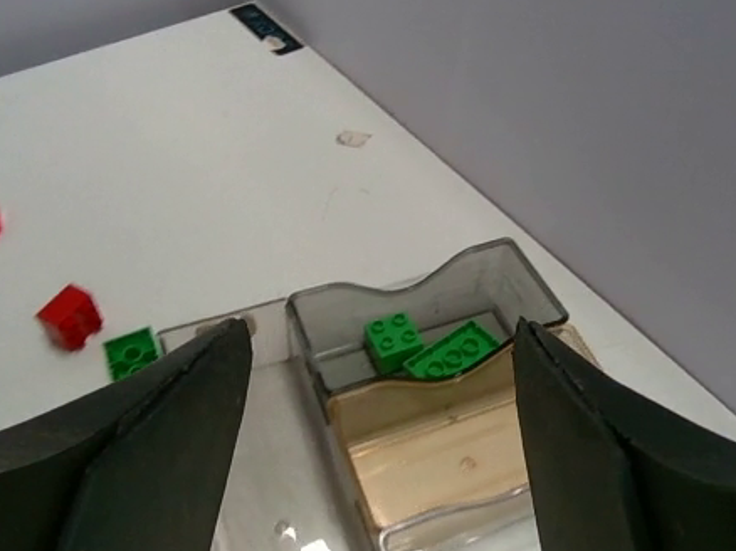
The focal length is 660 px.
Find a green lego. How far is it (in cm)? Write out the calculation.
Position in the image: (392, 336)
Edges: (370, 352), (416, 329)
Apparent size = sqrt((416 - 370)^2 + (352 - 329)^2) = 51 px
Actual size ≈ 3.5 cm
Distance from the camera = focal length * actual size / apparent size = 660 * 3.5 / 51 = 45.3 cm
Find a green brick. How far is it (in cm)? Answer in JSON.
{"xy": [133, 350], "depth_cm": 42.9}
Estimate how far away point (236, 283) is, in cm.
49.5
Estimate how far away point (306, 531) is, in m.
0.382
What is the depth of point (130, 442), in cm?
8.8
